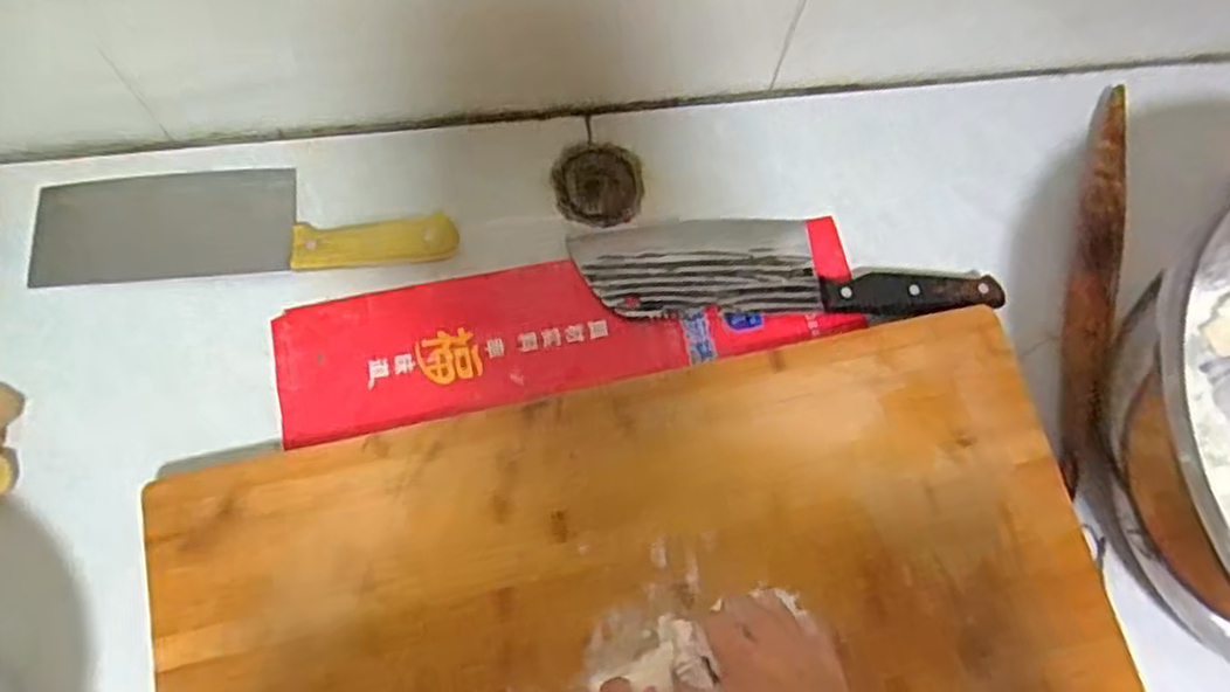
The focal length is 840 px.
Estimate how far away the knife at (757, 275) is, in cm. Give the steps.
Edges: (579, 272), (987, 275)
Physical size parallel to the image plane ≈ 29.1 cm
Size in the image = √((987 - 579)² + (275 - 272)²) = 408 px
Depth = focal length × physical size / size in the image = 840 × 29.1 / 408 = 59.9 cm
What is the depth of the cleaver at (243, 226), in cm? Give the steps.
Edges: (29, 253), (455, 223)
Physical size parallel to the image plane ≈ 29.9 cm
Size in the image = √((455 - 29)² + (253 - 223)²) = 427 px
Depth = focal length × physical size / size in the image = 840 × 29.9 / 427 = 58.8 cm
